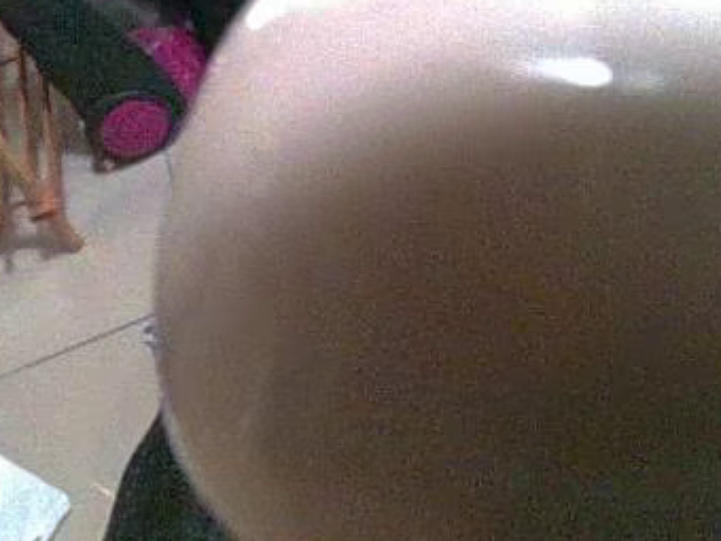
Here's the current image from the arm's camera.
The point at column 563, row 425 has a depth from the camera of 2.1 in.
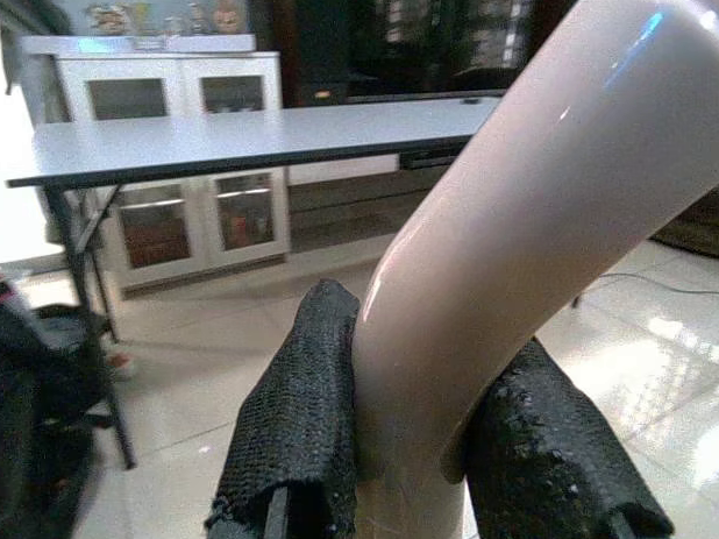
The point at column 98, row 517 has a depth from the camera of 35.6 in.
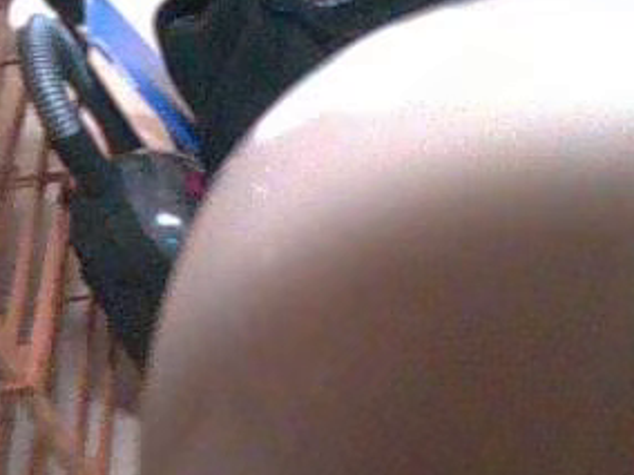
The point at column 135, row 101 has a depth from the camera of 34.9 in.
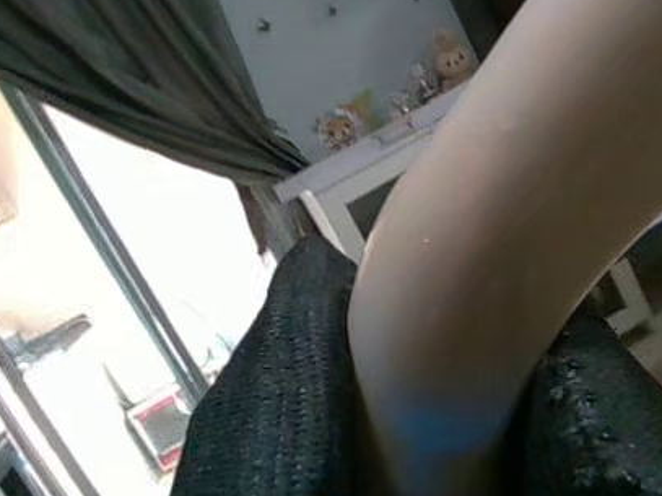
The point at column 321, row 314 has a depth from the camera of 2.7 in.
